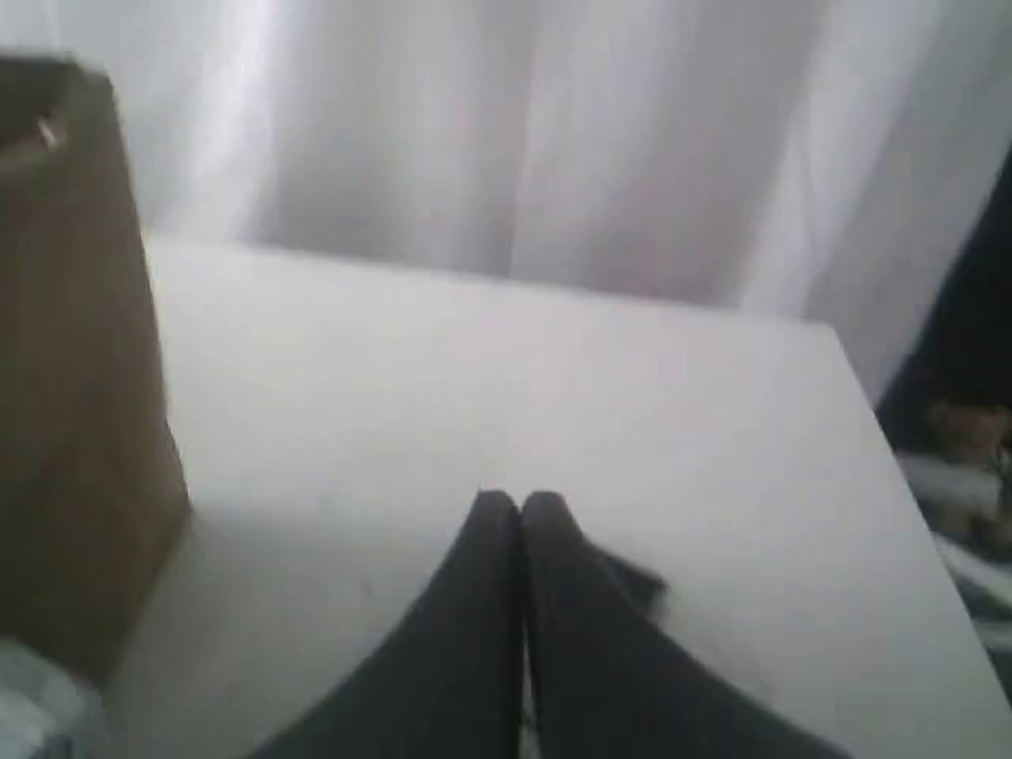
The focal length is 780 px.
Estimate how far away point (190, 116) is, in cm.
77.8
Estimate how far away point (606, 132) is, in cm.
73.0
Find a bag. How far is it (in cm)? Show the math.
Pixel: (92, 490)
Opposite edges: (94, 75), (94, 680)
Apparent size = 680 - 75 = 605 px
Real size: about 26.5 cm
Depth = focal length * real size / apparent size = 780 * 26.5 / 605 = 34.2 cm
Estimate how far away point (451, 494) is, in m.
0.492
